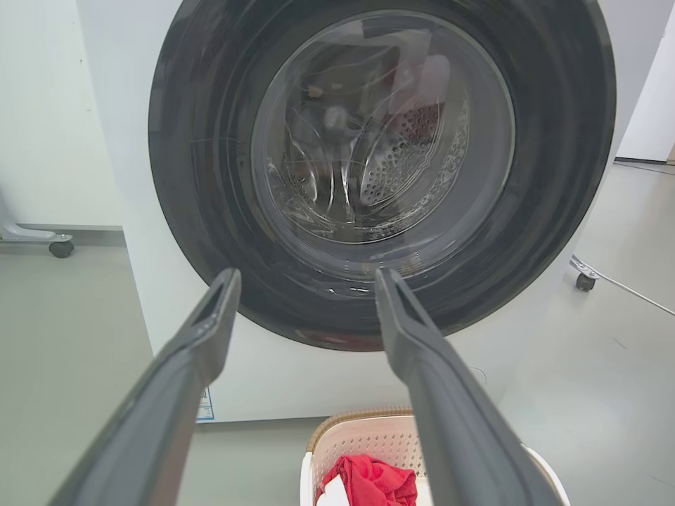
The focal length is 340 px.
Prompt: how far between the basket seen at (361, 438) and the point at (20, 60)
[mm] Roughly is fine. Leave out the unit.
Response: 1222

Prompt: how far between the point at (489, 144) and the point at (301, 230)
[mm] Roughly is fine. Leave out the unit.
Response: 243

Prompt: how far between the point at (626, 230) and the point at (498, 120)
[mm] Roughly is fine. Leave out the unit.
Response: 1680

